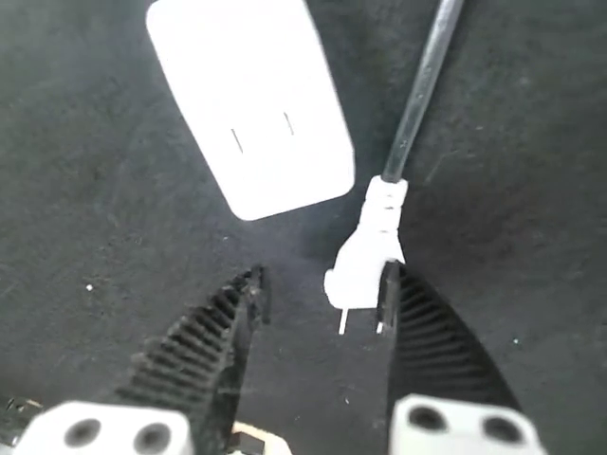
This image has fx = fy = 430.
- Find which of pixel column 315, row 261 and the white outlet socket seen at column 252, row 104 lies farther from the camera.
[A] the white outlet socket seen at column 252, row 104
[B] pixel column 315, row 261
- [B]
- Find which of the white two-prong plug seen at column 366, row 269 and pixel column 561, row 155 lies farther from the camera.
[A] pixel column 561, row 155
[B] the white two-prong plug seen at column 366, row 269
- [B]
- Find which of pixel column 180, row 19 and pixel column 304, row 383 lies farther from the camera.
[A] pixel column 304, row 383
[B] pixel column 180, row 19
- [A]
